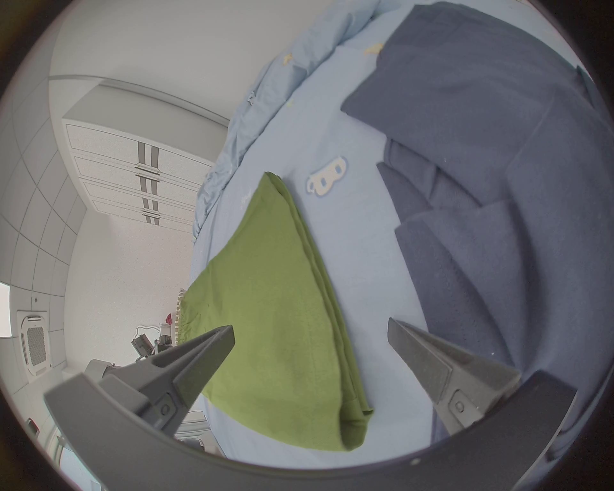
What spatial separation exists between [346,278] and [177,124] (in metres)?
1.67

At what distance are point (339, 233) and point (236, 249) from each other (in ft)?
0.61

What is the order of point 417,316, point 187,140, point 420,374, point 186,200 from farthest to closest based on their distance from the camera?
point 186,200 > point 187,140 > point 417,316 > point 420,374

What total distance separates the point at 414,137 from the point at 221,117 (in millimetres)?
1742

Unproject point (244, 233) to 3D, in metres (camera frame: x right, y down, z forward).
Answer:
(-0.093, -0.020, 0.242)

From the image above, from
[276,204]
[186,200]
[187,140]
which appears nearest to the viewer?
[276,204]

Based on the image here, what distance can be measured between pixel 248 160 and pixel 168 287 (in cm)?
314.1

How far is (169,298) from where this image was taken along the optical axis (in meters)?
2.41

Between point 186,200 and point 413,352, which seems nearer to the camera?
point 413,352

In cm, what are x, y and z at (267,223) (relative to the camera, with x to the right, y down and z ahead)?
(-4.7, -2.8, 19.7)

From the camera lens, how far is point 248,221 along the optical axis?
0.24 meters

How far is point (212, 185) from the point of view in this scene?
648mm

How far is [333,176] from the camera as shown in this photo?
145mm

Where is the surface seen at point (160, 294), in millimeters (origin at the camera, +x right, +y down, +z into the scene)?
(-2595, 852, 2285)

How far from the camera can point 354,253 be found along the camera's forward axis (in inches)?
4.44

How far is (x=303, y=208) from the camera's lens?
168mm

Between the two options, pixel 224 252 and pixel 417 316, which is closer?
pixel 417 316

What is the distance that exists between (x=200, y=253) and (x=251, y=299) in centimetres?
73.8

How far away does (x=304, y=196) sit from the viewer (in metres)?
0.17

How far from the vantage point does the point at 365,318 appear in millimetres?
96

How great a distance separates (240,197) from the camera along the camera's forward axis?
36.2 centimetres

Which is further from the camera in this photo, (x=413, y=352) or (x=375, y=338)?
(x=375, y=338)

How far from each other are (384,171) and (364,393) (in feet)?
0.49
